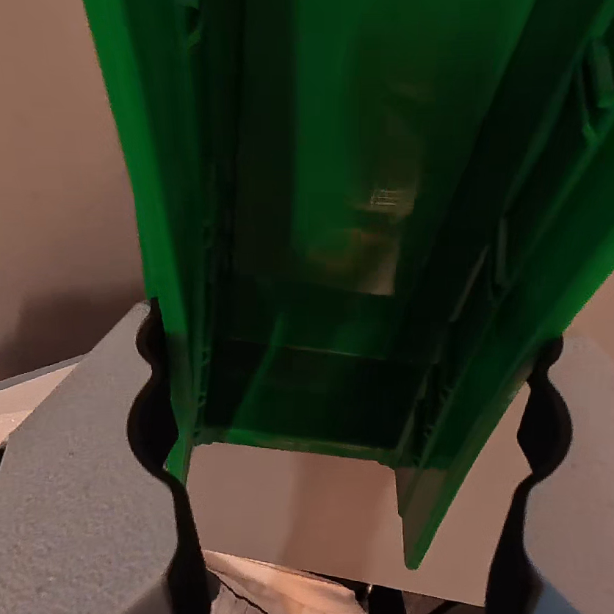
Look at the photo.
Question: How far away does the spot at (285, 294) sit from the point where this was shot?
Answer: 219 millimetres, roughly.

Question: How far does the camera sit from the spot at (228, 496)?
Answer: Roughly 398 millimetres from the viewpoint.

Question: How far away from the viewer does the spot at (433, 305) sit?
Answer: It's roughly 201 millimetres from the lens.

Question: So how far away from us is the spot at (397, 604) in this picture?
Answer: It's 601 millimetres away.

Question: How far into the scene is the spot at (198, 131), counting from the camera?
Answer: Maybe 129 millimetres.

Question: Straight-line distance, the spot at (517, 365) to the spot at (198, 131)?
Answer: Roughly 84 millimetres.

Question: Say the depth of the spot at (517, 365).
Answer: It's roughly 125 millimetres from the lens.

